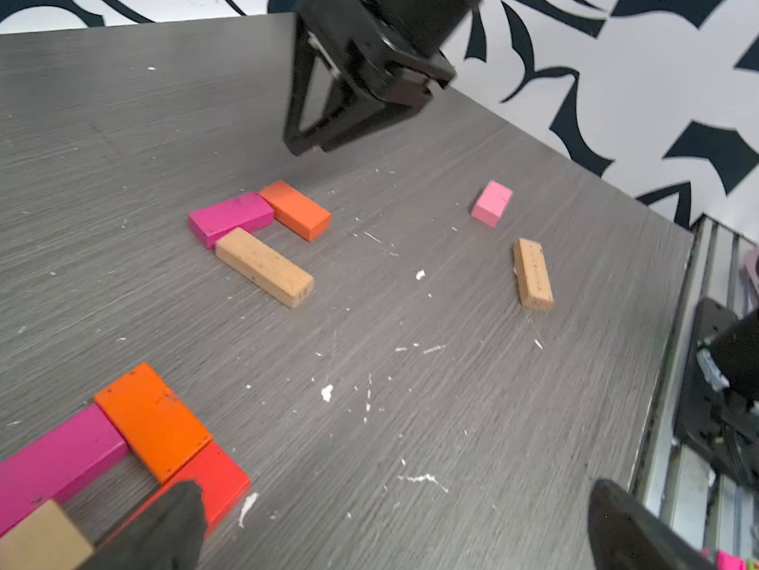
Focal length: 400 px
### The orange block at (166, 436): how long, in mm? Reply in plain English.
In real life, the orange block at (166, 436) is about 59 millimeters long.

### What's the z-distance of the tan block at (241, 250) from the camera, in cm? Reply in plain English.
The camera is separated from the tan block at (241, 250) by 30.1 centimeters.

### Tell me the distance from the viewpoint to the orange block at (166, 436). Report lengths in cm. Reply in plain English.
The estimated depth of the orange block at (166, 436) from the camera is 20.7 centimeters.

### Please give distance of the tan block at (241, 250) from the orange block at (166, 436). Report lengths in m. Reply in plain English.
From the tan block at (241, 250) to the orange block at (166, 436) it is 0.135 meters.

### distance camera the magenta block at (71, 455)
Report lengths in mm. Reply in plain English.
From where the picture was taken, the magenta block at (71, 455) is about 192 millimeters away.

